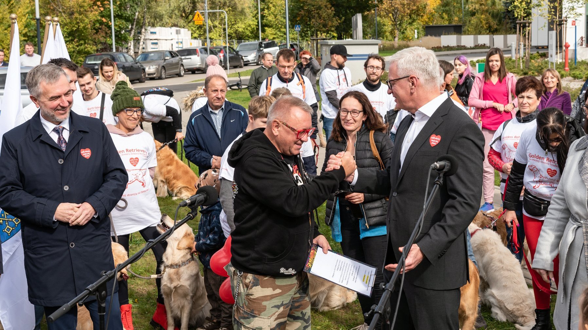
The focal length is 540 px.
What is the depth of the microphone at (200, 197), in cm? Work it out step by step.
Edge pixels: (179, 204), (217, 199)
Physical span across the line of sight ~ 22.4 cm
Span in pixels = sqrt((217 - 179)**2 + (204 - 199)**2) = 38 px
Depth = focal length * physical span / span in pixels = 540 * 22.4 / 38 = 318.3 cm
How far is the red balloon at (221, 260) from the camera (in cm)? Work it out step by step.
Edge pixels: (223, 247), (223, 276)
Physical span across the line of sight ~ 22.2 cm
Span in pixels = 276 - 247 = 29 px
Depth = focal length * physical span / span in pixels = 540 * 22.2 / 29 = 413.4 cm
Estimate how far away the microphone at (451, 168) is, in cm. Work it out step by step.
Edge pixels: (443, 155), (454, 173)
Physical span across the line of sight ~ 11.2 cm
Span in pixels = sqrt((454 - 443)**2 + (173 - 155)**2) = 21 px
Depth = focal length * physical span / span in pixels = 540 * 11.2 / 21 = 288.0 cm
